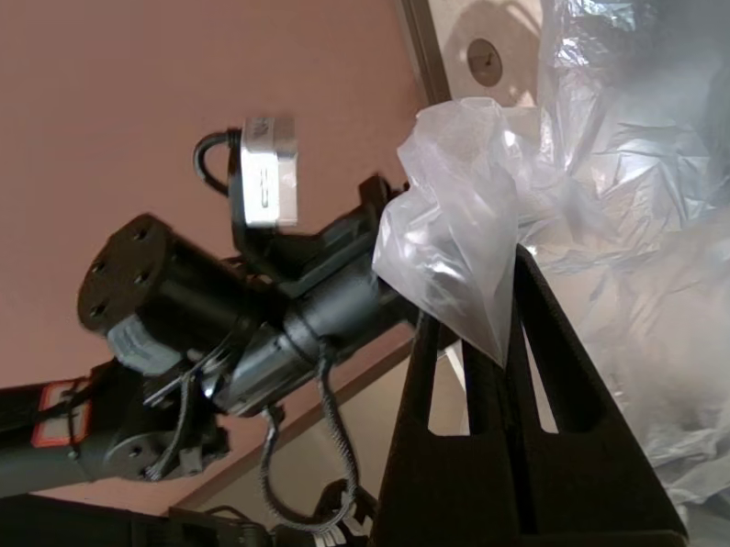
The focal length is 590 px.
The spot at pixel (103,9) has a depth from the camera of 58.8 cm.
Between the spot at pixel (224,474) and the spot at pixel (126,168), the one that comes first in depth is the spot at pixel (126,168).
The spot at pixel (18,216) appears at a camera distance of 60.9 cm.
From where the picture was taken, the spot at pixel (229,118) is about 67.3 cm away.
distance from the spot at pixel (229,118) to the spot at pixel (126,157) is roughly 11.3 cm
